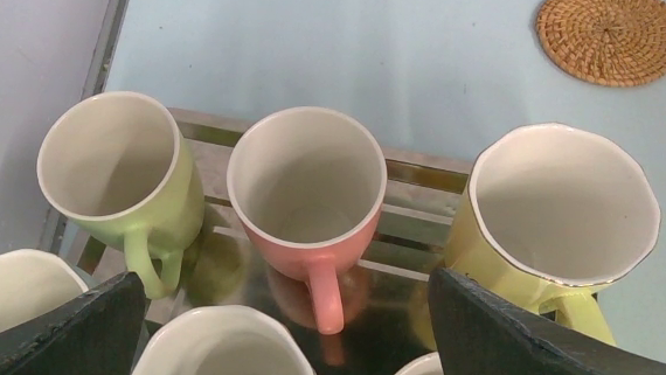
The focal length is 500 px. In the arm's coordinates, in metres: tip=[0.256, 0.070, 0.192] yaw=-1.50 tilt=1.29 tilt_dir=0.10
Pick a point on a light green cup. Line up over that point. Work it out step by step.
Light green cup: pixel (118, 176)
Going straight down, the gripper lands at: (319, 367)
Gap right in the picture ≈ -0.127 m
Gap up in the picture ≈ 0.117 m
Picture right, in the arm's axes = (cos(yaw), sin(yaw)) = (cos(-1.50), sin(-1.50)) = (0.071, -0.997)
Picture up, in the arm's axes = (-sin(yaw), cos(yaw)) = (0.997, 0.071)
Move = gap right × picture right + gap up × picture up = -0.127 × (0.071, -0.997) + 0.117 × (0.997, 0.071) = (0.108, 0.135) m
Target = tip + move = (0.256, 0.070) + (0.108, 0.135) = (0.364, 0.205) m
Distance to move = √(0.108² + 0.135²) = 0.173 m
Lined up to begin with (within 0.02 m)? 0.173 ≥ 0.02, so no
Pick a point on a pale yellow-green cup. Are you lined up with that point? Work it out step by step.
Pale yellow-green cup: pixel (555, 229)
Going straight down, the gripper lands at: (319, 367)
Gap right in the picture ≈ 0.134 m
Gap up in the picture ≈ 0.061 m
Picture right, in the arm's axes = (cos(yaw), sin(yaw)) = (cos(-1.50), sin(-1.50)) = (0.071, -0.997)
Picture up, in the arm's axes = (-sin(yaw), cos(yaw)) = (0.997, 0.071)
Move = gap right × picture right + gap up × picture up = 0.134 × (0.071, -0.997) + 0.061 × (0.997, 0.071) = (0.070, -0.129) m
Target = tip + move = (0.256, 0.070) + (0.070, -0.129) = (0.326, -0.059) m
Distance to move = √(0.070² + (-0.129)²) = 0.147 m
Lined up (within 0.02 m)? 0.147 ≥ 0.02, so no
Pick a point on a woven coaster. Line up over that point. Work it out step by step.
Woven coaster: pixel (606, 22)
Going straight down, the gripper lands at: (319, 367)
Gap right in the picture ≈ 0.237 m
Gap up in the picture ≈ 0.261 m
Picture right, in the arm's axes = (cos(yaw), sin(yaw)) = (cos(-1.50), sin(-1.50)) = (0.071, -0.997)
Picture up, in the arm's axes = (-sin(yaw), cos(yaw)) = (0.997, 0.071)
Move = gap right × picture right + gap up × picture up = 0.237 × (0.071, -0.997) + 0.261 × (0.997, 0.071) = (0.277, -0.218) m
Target = tip + move = (0.256, 0.070) + (0.277, -0.218) = (0.533, -0.148) m
Distance to move = √(0.277² + (-0.218)²) = 0.352 m
Lined up to begin with (within 0.02 m)? 0.352 ≥ 0.02, so no
